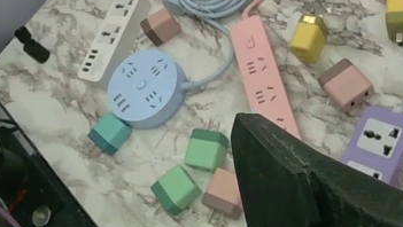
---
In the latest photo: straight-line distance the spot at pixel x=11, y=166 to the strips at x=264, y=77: 14.5 in
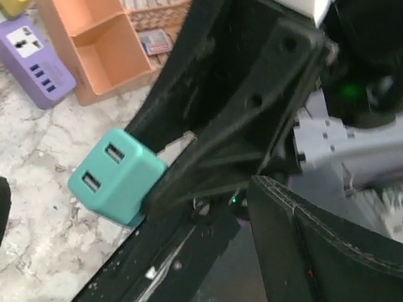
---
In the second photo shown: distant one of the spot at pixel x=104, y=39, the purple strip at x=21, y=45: the spot at pixel x=104, y=39
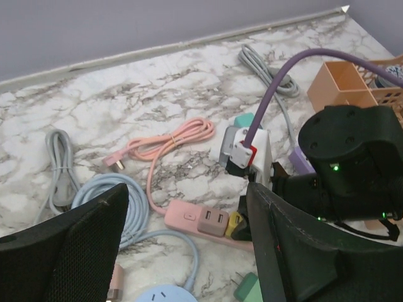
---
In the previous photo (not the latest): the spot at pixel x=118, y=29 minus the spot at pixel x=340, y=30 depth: 9.3 in
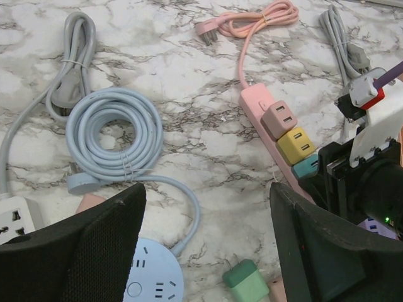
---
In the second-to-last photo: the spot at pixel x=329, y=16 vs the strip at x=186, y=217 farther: the spot at pixel x=329, y=16
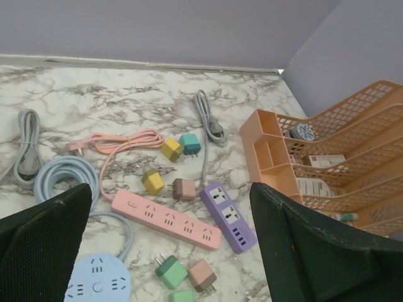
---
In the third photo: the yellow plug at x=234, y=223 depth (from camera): 14.9 in
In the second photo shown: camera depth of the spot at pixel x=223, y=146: 8.8 in
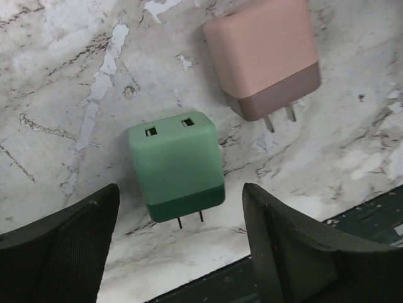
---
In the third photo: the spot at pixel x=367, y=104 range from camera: 20.7 in
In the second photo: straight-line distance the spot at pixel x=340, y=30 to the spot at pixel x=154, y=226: 14.4 in
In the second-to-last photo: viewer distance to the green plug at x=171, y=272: 19.1 in
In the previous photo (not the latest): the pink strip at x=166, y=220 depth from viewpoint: 21.0 in
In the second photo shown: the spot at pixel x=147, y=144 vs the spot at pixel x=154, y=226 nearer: the spot at pixel x=147, y=144
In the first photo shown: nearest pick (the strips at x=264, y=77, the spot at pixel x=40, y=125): the strips at x=264, y=77
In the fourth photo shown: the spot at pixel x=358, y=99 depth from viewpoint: 8.2 in
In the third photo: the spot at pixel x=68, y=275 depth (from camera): 3.1 in
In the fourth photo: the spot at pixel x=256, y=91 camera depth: 16.5 in
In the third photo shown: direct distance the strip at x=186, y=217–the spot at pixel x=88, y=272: 13.4 in
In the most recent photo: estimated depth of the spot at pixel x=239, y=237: 7.7 in
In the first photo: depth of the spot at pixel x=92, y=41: 30.9 in
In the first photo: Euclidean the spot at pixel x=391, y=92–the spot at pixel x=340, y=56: 2.8 in
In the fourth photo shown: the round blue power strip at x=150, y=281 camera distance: 11.9 in
